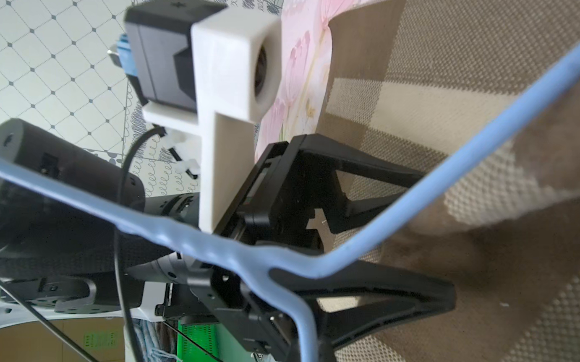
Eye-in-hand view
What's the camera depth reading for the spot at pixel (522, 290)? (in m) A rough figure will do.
0.11 m
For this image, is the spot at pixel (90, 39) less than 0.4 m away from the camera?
no
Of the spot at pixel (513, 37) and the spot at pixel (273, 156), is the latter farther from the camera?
yes
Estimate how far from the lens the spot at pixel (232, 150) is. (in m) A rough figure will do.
0.13 m
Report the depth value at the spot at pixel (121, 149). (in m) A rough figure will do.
0.61 m
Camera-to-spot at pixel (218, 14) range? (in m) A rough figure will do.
0.10 m
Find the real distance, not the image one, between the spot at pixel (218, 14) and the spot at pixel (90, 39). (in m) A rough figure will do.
0.58 m
